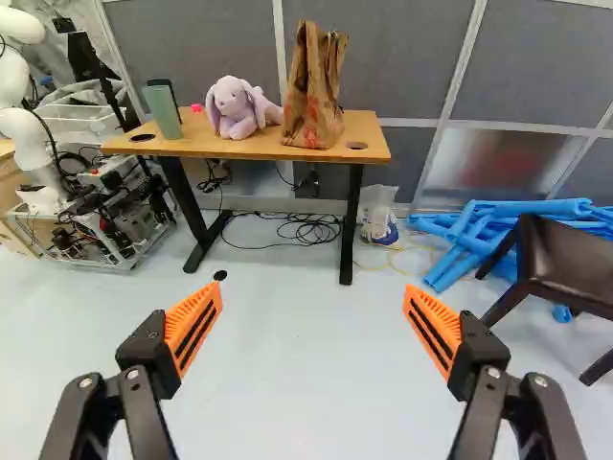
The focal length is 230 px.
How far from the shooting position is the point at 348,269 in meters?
1.271

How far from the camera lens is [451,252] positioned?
1263 mm

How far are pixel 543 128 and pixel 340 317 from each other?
1.514 meters

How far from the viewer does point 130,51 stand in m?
1.131

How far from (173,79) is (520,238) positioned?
1836 millimetres

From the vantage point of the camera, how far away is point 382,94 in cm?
117.4

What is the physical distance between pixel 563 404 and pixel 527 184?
1904mm

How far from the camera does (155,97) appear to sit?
2.512 feet

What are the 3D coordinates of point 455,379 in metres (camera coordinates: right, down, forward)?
(0.072, 0.072, 0.117)

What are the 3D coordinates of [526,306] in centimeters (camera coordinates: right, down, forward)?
(106.7, 33.9, 114.4)

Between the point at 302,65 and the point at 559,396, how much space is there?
2.665 ft

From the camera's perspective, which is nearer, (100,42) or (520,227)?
(520,227)

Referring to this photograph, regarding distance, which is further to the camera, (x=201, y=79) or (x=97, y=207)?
(x=201, y=79)

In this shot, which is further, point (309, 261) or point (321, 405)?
point (309, 261)

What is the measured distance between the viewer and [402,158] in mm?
1396

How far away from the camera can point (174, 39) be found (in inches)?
43.98

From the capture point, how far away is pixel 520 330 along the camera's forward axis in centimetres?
105.4
